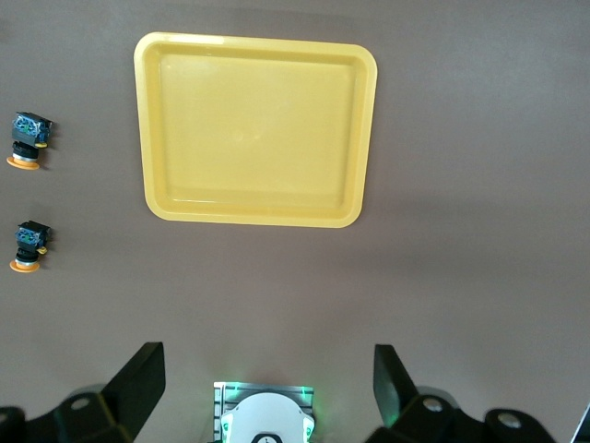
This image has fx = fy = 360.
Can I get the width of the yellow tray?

Around 33.3 cm, I'd say.

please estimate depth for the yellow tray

The depth is 54.0 cm.

